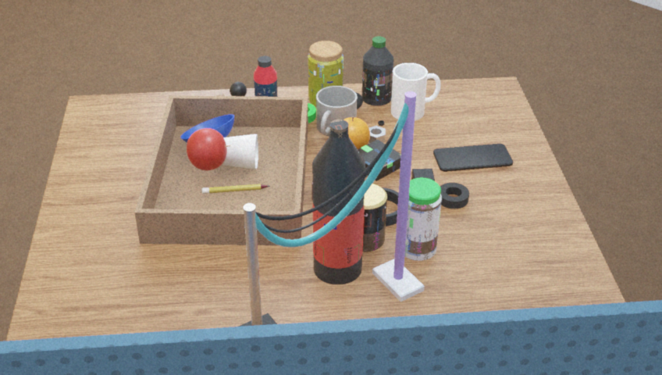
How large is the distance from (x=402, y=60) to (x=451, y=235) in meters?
1.906

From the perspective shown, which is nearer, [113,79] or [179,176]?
[179,176]

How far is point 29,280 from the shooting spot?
5.293ft

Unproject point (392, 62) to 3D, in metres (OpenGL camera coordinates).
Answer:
(0.137, 0.279, -2.024)

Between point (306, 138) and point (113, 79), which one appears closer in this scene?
point (306, 138)

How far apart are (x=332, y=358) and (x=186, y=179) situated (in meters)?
0.796

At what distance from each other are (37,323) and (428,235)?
2.265ft

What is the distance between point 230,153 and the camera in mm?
1832

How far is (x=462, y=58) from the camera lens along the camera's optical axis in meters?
3.547

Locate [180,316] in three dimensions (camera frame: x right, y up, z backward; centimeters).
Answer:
(-25.6, -21.9, -154.7)

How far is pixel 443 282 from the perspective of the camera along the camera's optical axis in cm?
161.5

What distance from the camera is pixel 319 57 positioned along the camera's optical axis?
6.508ft

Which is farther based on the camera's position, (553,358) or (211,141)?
(211,141)

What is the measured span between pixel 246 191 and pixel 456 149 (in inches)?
17.96

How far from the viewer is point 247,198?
1797mm

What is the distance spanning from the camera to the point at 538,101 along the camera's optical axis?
3.297 m

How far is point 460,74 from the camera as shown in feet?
11.312
